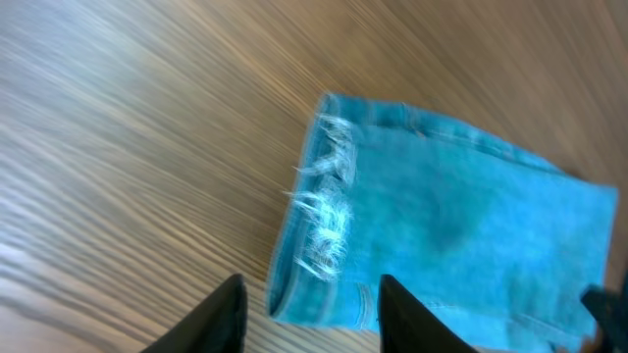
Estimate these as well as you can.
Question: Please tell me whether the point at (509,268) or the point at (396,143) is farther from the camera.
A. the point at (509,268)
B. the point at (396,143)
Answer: A

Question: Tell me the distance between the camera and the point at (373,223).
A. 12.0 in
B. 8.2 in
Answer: A

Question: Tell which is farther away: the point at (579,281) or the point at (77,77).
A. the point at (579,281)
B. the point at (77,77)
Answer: A

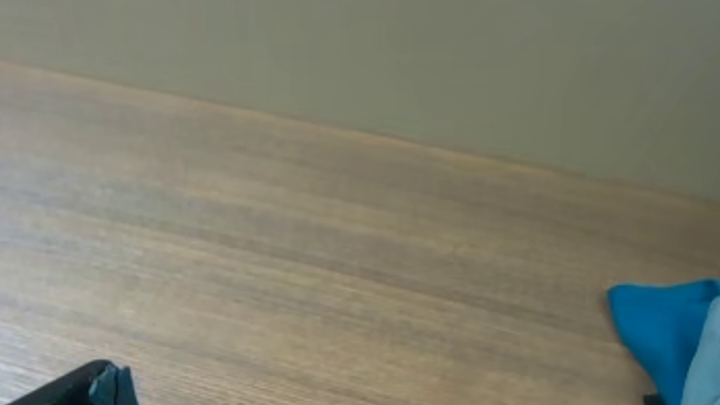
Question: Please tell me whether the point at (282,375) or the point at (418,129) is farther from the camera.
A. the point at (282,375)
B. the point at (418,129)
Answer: B

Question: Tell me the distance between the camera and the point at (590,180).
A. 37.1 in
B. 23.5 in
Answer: B

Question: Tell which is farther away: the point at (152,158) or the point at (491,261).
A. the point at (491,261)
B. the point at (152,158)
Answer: B

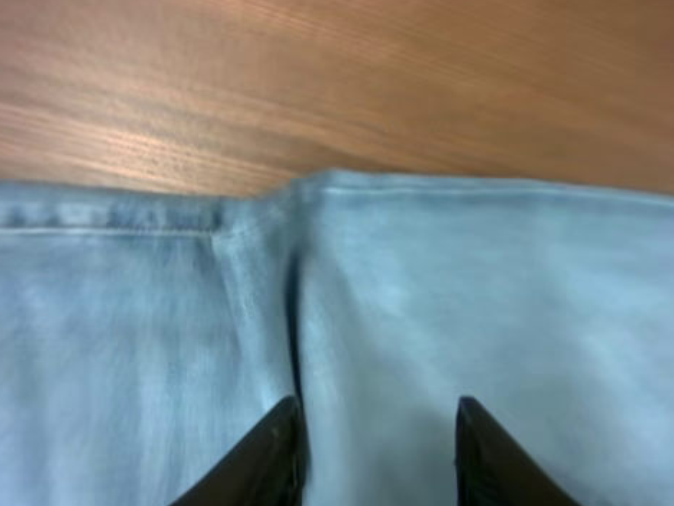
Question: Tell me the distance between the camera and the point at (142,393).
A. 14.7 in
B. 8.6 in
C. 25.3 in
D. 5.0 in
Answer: B

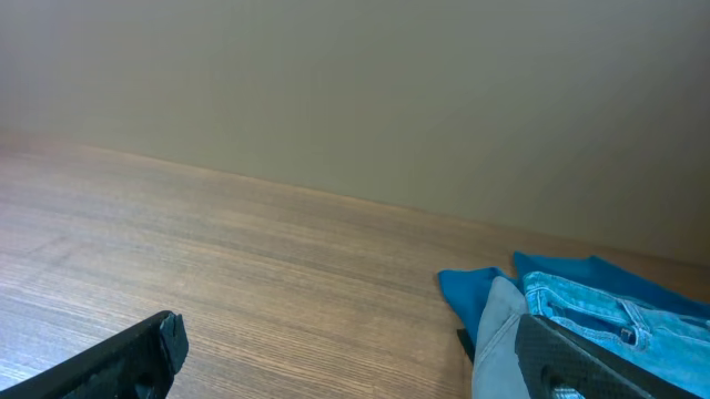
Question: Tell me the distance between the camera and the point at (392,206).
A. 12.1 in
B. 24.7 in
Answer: B

